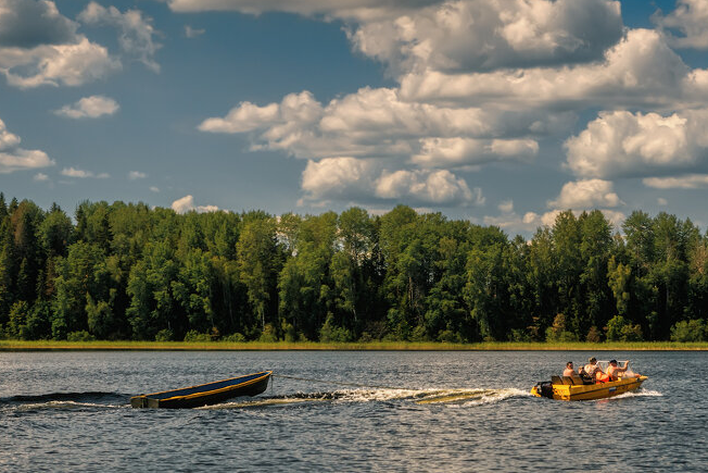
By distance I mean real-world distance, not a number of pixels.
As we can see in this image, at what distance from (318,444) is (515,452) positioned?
1013cm

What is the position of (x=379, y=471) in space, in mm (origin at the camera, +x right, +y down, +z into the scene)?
(1064, 9363, 47567)

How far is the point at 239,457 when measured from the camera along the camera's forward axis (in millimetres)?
52998

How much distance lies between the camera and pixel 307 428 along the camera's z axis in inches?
2541

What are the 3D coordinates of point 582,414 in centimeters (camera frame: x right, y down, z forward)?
(1383, 1080, 7063)

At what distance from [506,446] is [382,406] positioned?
22.6 metres

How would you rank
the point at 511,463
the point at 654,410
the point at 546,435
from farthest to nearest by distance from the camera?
the point at 654,410, the point at 546,435, the point at 511,463

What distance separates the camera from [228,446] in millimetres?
57223

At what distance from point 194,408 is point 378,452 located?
89.4ft

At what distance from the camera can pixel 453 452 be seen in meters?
52.7

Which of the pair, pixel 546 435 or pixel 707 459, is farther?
pixel 546 435

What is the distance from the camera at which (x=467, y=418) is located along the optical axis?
68.8 m

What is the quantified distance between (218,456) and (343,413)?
65.7ft

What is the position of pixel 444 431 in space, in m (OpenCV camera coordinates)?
(4.78, 10.18, 61.87)

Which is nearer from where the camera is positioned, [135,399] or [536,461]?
[536,461]

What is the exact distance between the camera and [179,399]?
252 ft

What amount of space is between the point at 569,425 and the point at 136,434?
23054 mm

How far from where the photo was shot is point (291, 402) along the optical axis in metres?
81.3

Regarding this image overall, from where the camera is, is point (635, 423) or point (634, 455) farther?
point (635, 423)

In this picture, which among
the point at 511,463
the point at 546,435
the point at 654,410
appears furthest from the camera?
the point at 654,410

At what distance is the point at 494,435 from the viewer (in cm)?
5961

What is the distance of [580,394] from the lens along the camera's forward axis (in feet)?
257

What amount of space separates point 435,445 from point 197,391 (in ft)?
85.0
